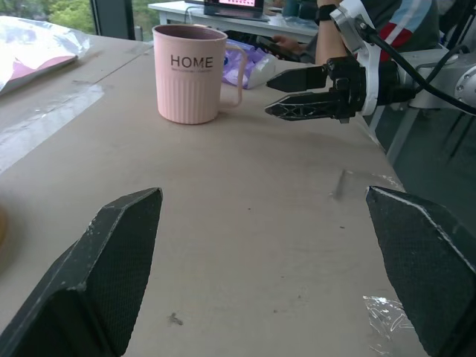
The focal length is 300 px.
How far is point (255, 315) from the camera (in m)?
0.171
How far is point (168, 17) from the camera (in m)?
1.330
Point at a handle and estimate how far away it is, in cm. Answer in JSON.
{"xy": [224, 105], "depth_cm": 40.6}
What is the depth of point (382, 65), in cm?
30.9
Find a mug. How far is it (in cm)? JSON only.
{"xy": [189, 51], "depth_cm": 30.3}
